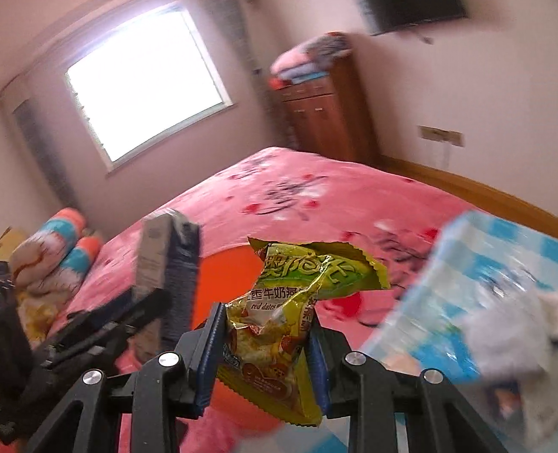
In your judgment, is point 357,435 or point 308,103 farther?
point 308,103

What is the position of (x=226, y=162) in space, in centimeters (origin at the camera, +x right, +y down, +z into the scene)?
(-53.9, -67.6, 266.8)

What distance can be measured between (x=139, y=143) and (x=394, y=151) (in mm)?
2398

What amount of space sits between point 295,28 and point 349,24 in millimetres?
720

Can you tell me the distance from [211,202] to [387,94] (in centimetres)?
143.3

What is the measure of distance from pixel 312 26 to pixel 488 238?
7.329 feet

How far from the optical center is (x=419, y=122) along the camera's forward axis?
4.920 feet

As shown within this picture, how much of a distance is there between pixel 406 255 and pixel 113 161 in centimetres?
270.8

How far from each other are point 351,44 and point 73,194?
113.62 inches

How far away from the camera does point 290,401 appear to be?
9.0 centimetres

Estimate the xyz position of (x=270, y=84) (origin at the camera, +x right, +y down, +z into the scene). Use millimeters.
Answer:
(-77, -1458, 2412)

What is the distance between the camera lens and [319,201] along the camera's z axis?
0.883 meters

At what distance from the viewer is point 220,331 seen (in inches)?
3.77

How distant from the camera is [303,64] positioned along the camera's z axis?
5.362 feet

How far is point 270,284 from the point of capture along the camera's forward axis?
0.366 ft

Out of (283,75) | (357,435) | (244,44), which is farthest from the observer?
(244,44)

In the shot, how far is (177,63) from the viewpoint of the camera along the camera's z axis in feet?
7.248

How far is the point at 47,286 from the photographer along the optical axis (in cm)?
97.0

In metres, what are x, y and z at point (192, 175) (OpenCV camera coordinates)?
(-0.881, -0.532, 2.575)

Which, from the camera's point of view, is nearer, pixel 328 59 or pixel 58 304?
pixel 58 304

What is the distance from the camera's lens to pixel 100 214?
2278 mm

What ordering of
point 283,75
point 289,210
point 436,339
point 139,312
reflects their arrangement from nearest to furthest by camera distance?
point 139,312 → point 436,339 → point 289,210 → point 283,75

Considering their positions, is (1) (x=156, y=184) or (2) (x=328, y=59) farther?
(1) (x=156, y=184)
